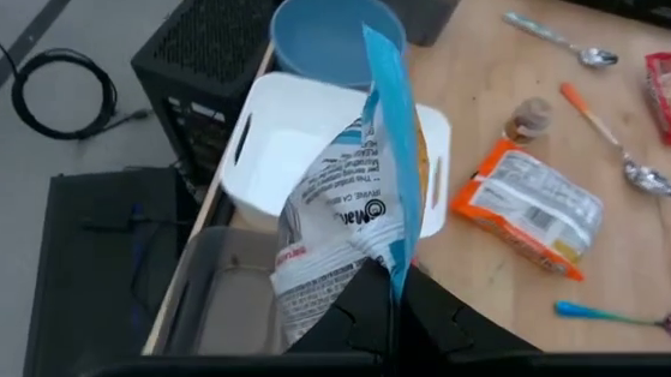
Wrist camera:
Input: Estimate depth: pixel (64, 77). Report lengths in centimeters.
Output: 143.9
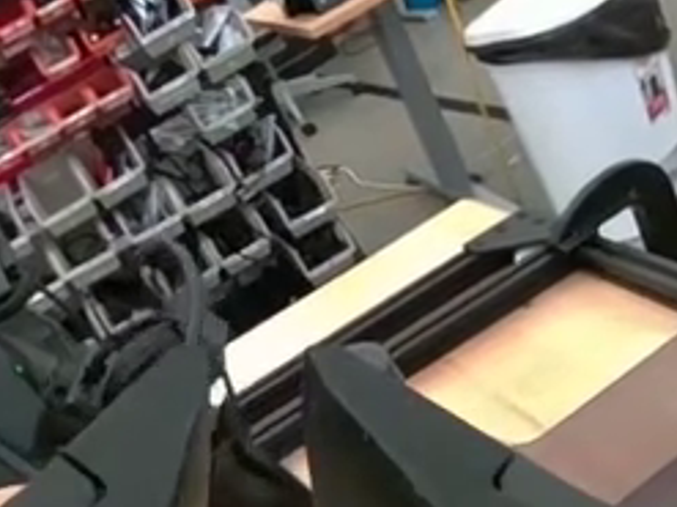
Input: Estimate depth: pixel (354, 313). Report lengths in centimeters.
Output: 71.5
